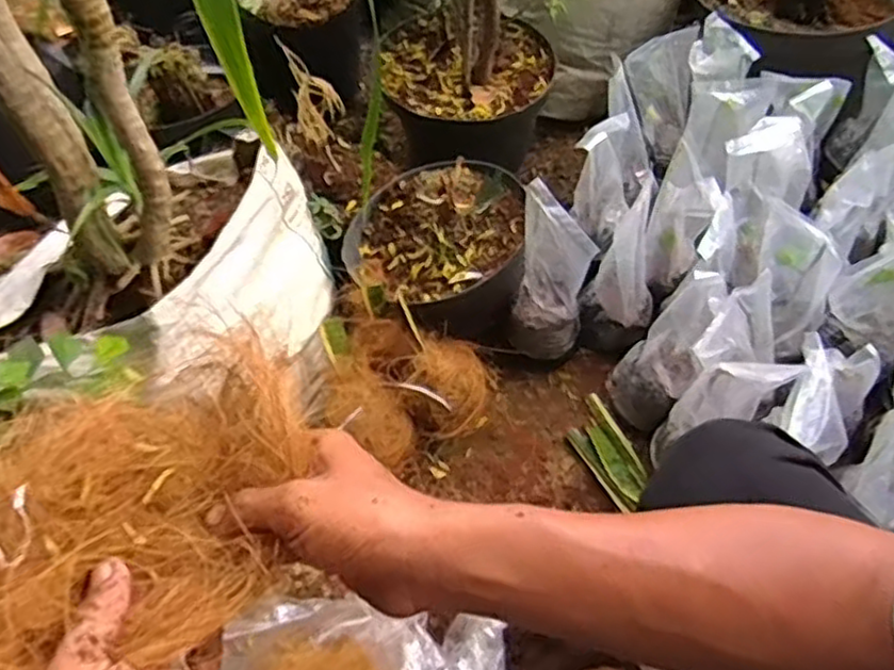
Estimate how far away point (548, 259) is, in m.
0.828
